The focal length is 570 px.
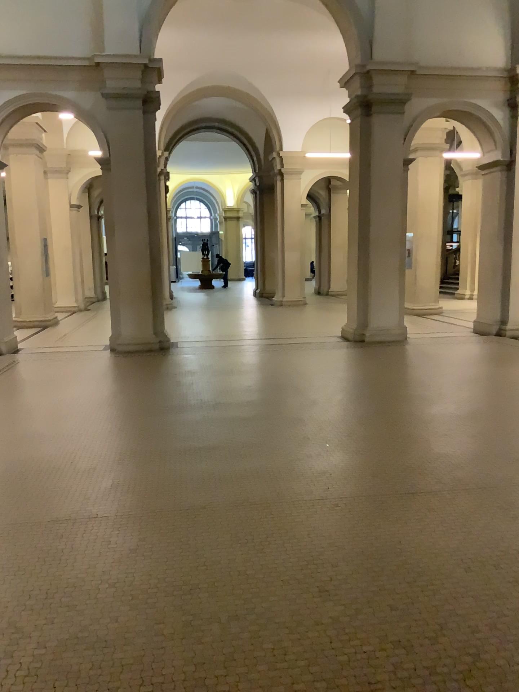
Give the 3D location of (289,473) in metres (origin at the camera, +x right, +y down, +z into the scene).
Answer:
(0.22, 0.96, 4.07)

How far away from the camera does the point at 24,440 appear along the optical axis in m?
4.74

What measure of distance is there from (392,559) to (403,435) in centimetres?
193

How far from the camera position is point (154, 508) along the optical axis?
11.6 feet

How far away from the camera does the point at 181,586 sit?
269cm

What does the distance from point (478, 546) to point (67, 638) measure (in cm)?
206

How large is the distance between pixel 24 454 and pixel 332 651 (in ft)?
10.0

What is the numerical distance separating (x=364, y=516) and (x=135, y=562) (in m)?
1.35

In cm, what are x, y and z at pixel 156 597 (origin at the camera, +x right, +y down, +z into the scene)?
(-46, 118, 261)

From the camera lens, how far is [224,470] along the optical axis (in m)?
4.13

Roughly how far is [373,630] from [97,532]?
1.63 metres

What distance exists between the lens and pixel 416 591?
2.62 m

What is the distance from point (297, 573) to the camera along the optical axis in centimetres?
281

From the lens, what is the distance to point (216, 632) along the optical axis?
237 cm

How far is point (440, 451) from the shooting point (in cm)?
438

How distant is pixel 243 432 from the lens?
192 inches

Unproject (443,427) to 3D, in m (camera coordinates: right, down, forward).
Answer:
(1.57, 0.75, 4.87)
